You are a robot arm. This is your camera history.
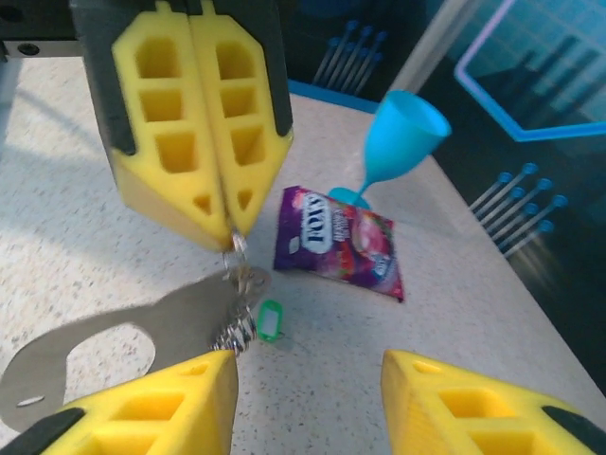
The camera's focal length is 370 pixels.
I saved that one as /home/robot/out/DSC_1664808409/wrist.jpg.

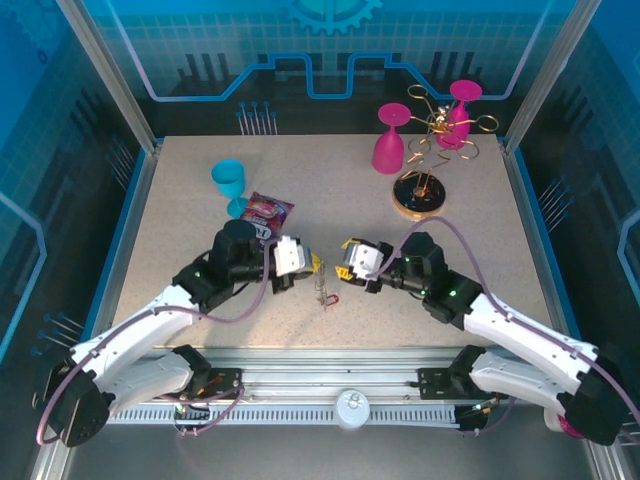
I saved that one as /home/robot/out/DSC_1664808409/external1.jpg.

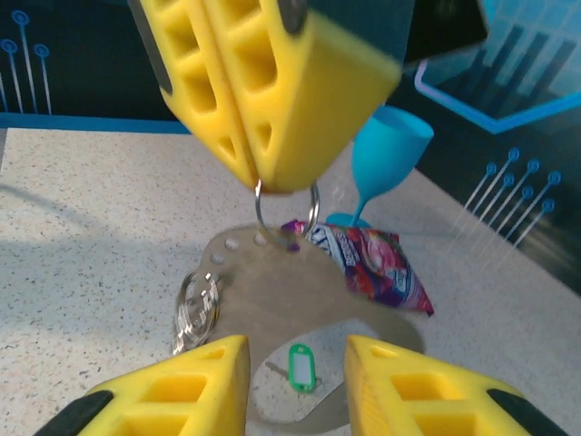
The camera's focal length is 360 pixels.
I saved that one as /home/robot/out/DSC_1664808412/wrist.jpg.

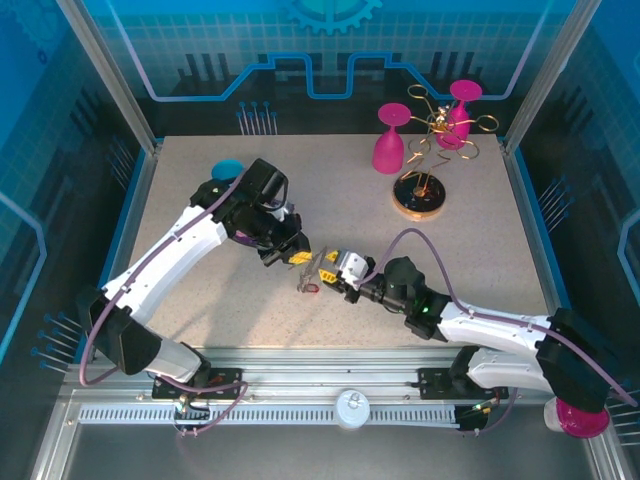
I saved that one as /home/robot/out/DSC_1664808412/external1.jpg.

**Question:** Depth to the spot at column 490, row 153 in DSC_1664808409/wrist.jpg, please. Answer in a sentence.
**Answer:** It's roughly 67.8 centimeters from the lens.

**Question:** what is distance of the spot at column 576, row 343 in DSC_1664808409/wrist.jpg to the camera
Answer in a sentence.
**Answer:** The camera is 54.4 centimeters from the spot at column 576, row 343 in DSC_1664808409/wrist.jpg.

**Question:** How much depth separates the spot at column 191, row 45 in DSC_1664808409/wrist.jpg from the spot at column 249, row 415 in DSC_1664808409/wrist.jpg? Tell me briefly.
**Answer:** Looks like 20.2 centimeters.

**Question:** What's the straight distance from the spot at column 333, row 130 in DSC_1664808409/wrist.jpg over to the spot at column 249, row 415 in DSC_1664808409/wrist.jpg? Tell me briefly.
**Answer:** approx 51.1 centimeters

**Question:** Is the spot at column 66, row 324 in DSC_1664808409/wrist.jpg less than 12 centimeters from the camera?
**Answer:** no

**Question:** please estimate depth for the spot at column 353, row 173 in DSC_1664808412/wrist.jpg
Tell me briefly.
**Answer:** About 44.7 centimeters.

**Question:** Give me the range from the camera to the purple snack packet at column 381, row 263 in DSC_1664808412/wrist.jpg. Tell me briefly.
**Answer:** Approximately 41.0 centimeters.

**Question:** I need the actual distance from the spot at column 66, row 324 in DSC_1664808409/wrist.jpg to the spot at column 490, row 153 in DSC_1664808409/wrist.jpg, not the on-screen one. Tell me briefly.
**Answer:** roughly 69.2 centimeters

